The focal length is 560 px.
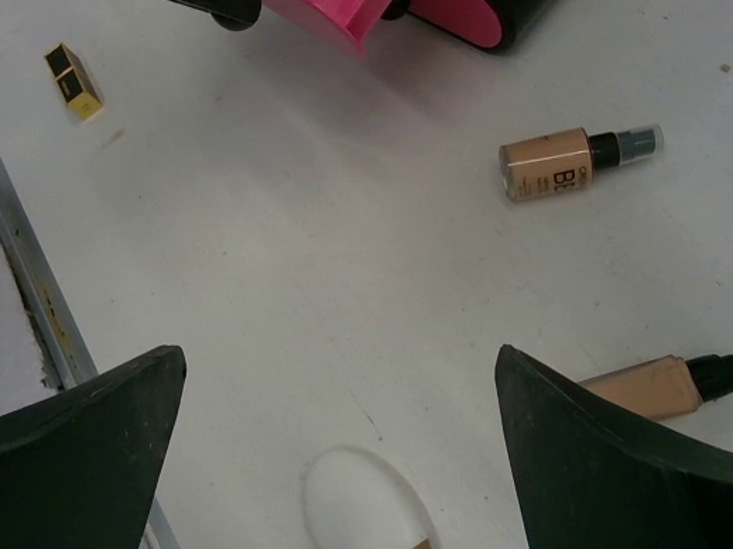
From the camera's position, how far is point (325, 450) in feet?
1.162

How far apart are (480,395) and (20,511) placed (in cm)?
29.2

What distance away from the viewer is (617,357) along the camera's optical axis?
1.072 feet

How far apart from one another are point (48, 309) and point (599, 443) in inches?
18.90

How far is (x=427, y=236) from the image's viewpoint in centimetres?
38.5

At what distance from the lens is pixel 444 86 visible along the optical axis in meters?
0.420

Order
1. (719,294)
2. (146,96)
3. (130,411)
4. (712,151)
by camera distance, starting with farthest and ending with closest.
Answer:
(146,96), (712,151), (719,294), (130,411)

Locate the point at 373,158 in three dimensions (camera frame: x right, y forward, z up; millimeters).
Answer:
(5, 416, 86)

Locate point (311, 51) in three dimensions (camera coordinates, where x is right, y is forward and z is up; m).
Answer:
(-0.046, 0.466, 0.185)

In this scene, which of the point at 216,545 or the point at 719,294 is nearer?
the point at 719,294

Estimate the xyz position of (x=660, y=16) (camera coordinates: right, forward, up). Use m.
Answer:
(0.205, 0.392, 0.180)

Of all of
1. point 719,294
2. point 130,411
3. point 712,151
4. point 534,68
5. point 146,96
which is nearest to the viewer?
point 130,411

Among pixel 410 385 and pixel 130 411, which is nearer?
pixel 130 411

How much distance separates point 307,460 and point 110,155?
32.3 cm

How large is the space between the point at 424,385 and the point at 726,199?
0.716ft

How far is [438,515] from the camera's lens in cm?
32.4

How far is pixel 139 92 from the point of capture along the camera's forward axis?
0.505 m

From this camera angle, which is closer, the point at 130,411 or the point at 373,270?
the point at 130,411

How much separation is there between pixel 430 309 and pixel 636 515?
29.3cm

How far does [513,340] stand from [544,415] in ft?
0.791

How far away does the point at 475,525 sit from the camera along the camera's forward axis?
0.317m

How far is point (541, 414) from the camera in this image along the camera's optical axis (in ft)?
0.370

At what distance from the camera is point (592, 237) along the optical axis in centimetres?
35.4
